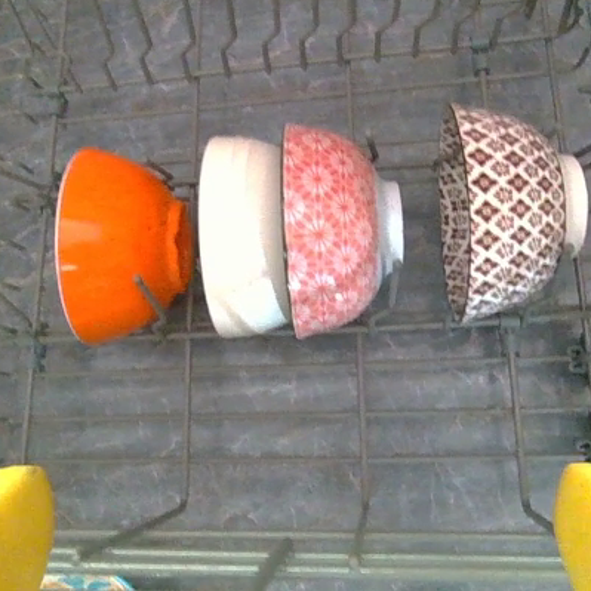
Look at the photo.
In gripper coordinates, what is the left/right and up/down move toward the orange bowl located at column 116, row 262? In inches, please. left: 3.8 / down: 2.2
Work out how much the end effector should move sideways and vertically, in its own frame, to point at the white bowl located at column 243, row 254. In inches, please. left: 1.1 / down: 1.6
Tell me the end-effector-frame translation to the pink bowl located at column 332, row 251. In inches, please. right: 0.6 / down: 1.4 / forward: 7.0
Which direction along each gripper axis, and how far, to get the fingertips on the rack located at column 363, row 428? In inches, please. right: 1.6 / down: 6.9 / forward: 8.6
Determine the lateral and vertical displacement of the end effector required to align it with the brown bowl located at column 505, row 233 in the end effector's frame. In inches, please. right: 3.6 / down: 0.9
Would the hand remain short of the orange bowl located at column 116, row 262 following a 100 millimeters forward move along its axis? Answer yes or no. yes
